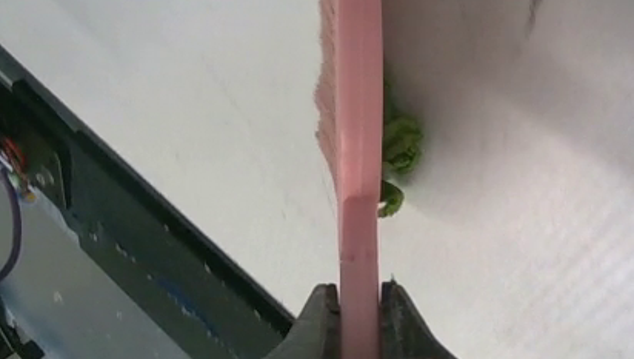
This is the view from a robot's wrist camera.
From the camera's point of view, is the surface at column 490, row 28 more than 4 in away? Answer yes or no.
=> Yes.
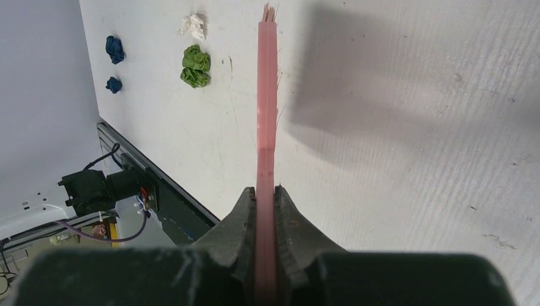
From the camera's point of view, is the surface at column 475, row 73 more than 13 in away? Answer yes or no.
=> No.
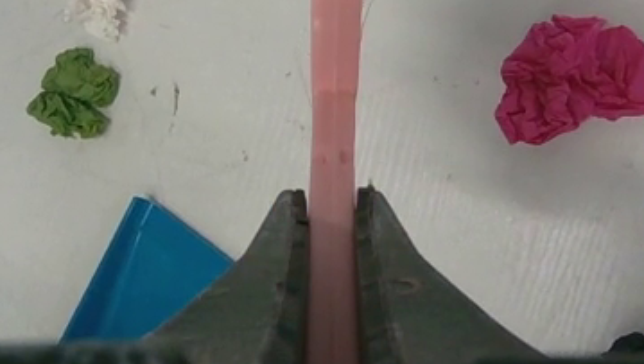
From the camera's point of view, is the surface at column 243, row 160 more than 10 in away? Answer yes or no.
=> Yes.
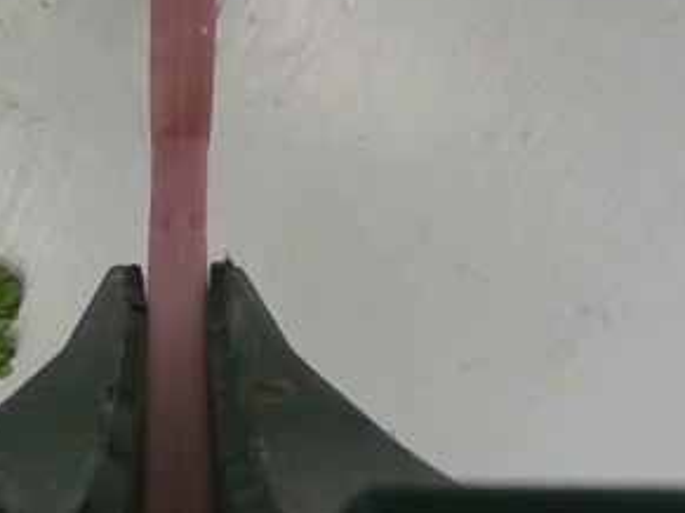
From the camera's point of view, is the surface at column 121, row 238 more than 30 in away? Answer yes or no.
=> No.
